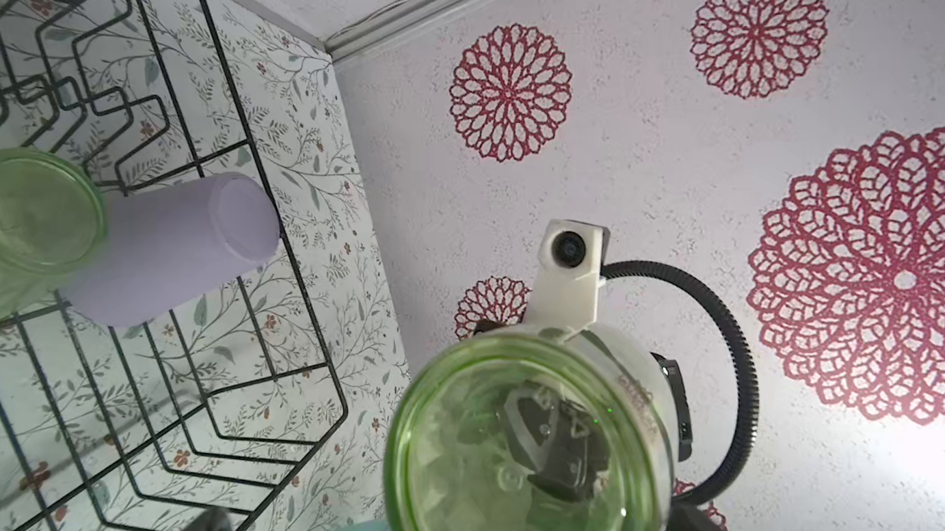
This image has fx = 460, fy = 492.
Determine the length of the frosted cup at (195,232). Reply in plain English. -> At its longest, the frosted cup at (195,232) measures roughly 14.8 centimeters.
What's the distance from my viewpoint to the frosted cup at (195,232)? Reply in plain English. -> Looking through the camera, the frosted cup at (195,232) is about 28.4 centimeters away.
Measure how far the frosted cup at (195,232) and the rack at (81,432) are from each other. Reply in plain English. -> The segment joining the frosted cup at (195,232) and the rack at (81,432) has a length of 17.5 centimeters.
